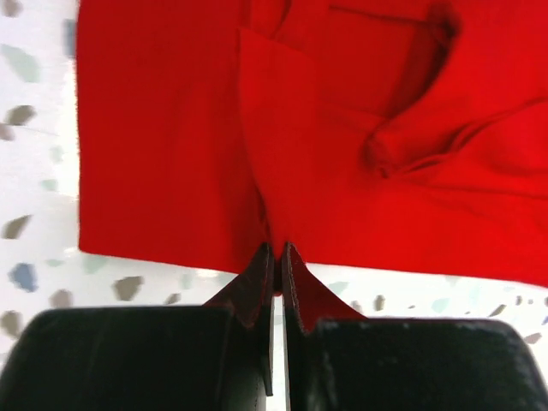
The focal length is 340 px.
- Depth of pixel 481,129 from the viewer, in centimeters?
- About 20.7 cm.
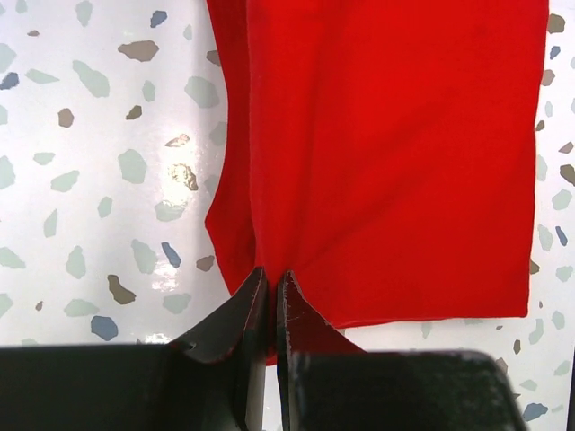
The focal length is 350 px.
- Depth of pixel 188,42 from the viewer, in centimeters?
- About 20.1 cm.
